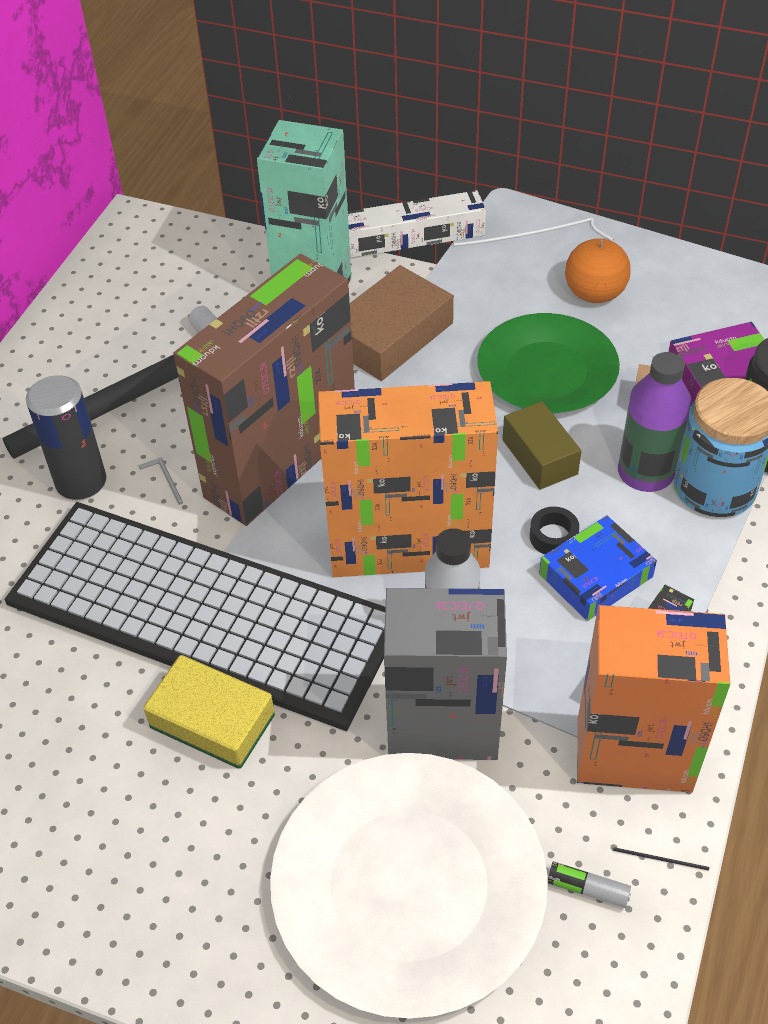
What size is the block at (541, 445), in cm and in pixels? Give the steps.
Actual size ≈ 8.7 cm
Opposite edges: (516, 411), (566, 478)
Apparent size = sqrt((566 - 516)^2 + (478 - 411)^2) = 84 px
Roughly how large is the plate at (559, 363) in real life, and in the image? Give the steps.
Actual size ≈ 15.3 cm
Opposite edges: (478, 353), (618, 371)
Apparent size = sqrt((618 - 478)^2 + (371 - 353)^2) = 141 px
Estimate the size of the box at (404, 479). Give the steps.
Actual size ≈ 15.1 cm
Opposite edges: (324, 484), (495, 474)
Apparent size = sqrt((495 - 324)^2 + (484 - 474)^2) = 171 px
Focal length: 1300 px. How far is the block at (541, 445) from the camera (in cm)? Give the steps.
Depth = focal length * actual size / apparent size = 1300 * 8.7 / 84 = 134.6 cm
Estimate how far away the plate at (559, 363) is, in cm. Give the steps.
Depth = focal length * actual size / apparent size = 1300 * 15.3 / 141 = 141.1 cm
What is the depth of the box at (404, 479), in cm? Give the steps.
Depth = focal length * actual size / apparent size = 1300 * 15.1 / 171 = 114.8 cm
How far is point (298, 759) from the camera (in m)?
1.14
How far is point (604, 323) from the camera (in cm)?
147.0
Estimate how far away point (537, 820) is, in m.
1.09
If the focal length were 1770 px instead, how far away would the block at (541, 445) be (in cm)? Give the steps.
Depth = focal length * actual size / apparent size = 1770 * 8.7 / 84 = 183.3 cm
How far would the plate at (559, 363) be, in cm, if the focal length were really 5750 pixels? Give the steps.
Depth = focal length * actual size / apparent size = 5750 * 15.3 / 141 = 623.9 cm
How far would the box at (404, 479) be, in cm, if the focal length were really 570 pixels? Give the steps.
Depth = focal length * actual size / apparent size = 570 * 15.1 / 171 = 50.3 cm
